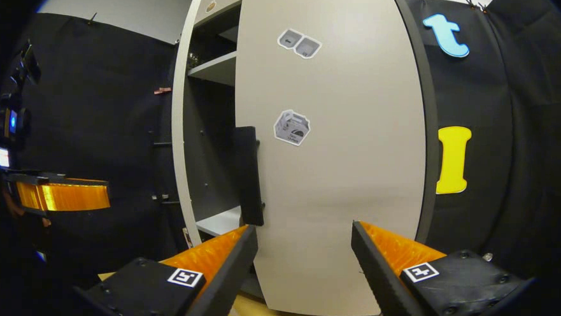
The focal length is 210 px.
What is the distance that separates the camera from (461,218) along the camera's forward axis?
1.884ft

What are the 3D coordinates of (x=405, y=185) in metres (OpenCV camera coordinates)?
(0.149, 0.042, 0.210)

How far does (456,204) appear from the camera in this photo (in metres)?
0.589

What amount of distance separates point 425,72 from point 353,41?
10.4 centimetres

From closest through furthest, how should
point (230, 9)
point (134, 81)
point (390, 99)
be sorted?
point (390, 99)
point (230, 9)
point (134, 81)

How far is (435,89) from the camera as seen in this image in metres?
0.590

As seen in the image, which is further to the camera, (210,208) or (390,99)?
(210,208)

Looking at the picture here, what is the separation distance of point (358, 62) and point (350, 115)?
0.076m

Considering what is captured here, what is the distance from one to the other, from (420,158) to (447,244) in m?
0.837

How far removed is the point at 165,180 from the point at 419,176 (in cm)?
105.2

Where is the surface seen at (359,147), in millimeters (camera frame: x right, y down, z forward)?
(91, -12, 222)

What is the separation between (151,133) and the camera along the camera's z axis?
87.9 centimetres

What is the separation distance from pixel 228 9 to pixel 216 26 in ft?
0.305

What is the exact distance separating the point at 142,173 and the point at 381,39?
1061mm

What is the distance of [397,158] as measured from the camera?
210 millimetres

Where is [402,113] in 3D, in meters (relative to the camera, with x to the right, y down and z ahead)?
(0.141, -0.056, 0.202)

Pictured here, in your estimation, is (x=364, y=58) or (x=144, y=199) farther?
(x=144, y=199)

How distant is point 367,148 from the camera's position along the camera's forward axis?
219 mm

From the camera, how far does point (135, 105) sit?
0.783 meters

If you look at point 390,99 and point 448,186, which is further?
point 448,186

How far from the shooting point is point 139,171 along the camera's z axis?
818 millimetres

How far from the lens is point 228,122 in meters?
0.607

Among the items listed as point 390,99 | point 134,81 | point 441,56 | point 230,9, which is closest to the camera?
point 390,99
